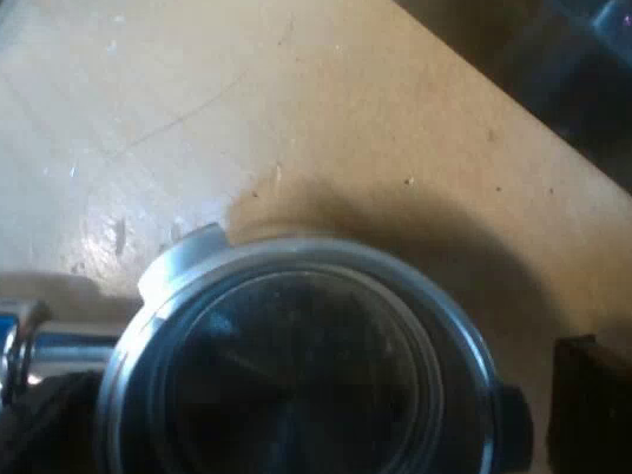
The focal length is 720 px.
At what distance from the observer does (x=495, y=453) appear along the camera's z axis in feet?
0.35

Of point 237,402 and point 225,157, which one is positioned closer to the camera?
point 237,402

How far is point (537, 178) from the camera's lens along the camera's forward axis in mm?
139

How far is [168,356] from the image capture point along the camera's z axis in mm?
109

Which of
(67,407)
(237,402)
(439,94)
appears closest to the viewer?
(67,407)

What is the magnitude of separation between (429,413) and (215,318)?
0.04 meters

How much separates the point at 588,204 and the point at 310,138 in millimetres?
55

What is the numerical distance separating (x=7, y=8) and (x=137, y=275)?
0.06 m

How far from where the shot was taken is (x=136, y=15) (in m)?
0.14

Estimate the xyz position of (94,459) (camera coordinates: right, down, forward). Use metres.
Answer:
(-0.031, 0.031, 0.100)

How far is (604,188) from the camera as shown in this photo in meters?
0.14

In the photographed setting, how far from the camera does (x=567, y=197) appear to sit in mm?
139

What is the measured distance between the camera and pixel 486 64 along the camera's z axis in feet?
0.44

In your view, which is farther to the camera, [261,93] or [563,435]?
[261,93]

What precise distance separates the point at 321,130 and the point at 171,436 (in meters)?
0.06

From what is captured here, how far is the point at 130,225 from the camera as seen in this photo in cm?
14.1

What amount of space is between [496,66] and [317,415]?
7.1 cm

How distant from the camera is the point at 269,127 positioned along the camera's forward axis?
0.454 ft

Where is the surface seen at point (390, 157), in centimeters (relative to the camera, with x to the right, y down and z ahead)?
(1.4, -1.5, 13.9)

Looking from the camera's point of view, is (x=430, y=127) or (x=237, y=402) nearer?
(x=237, y=402)

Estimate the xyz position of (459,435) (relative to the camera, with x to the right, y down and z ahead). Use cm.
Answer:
(2.2, 3.1, 11.3)

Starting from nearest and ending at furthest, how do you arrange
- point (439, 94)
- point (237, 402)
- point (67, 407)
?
point (67, 407)
point (237, 402)
point (439, 94)

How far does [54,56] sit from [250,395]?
74 millimetres
